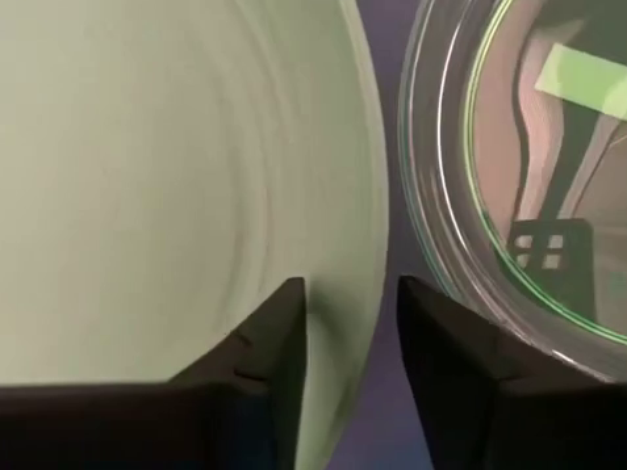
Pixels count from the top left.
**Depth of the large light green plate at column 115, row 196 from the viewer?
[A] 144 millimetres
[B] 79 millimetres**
A

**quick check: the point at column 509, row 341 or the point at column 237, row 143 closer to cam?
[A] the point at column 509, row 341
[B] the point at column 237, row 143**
A

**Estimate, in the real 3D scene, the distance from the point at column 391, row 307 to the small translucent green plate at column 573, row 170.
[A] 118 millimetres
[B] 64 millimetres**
B

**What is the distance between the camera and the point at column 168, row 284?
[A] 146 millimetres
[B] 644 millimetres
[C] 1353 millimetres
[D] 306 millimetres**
A

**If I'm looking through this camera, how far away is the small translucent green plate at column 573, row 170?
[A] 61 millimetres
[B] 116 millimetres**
B

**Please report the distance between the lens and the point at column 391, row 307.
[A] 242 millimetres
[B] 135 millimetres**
B

